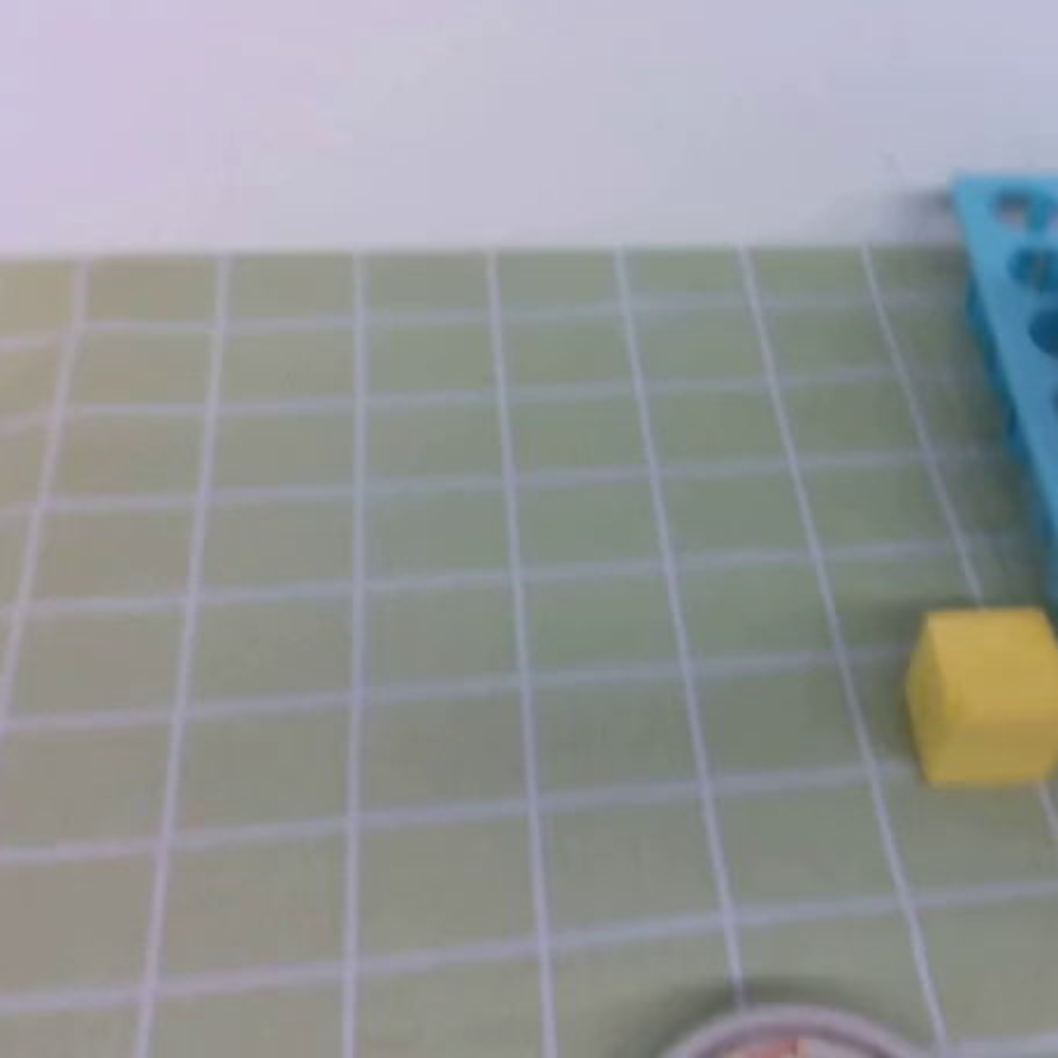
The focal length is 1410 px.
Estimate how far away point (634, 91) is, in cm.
54.8
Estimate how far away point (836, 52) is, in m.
0.547
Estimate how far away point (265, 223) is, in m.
0.570
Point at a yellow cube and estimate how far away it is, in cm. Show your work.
Location: (991, 692)
Edges: (988, 607), (994, 786)
Size in pixels = sqrt((994 - 988)^2 + (786 - 607)^2) = 179 px
Physical size: about 5.3 cm
Distance = focal length * physical size / size in pixels = 1410 * 5.3 / 179 = 41.7 cm
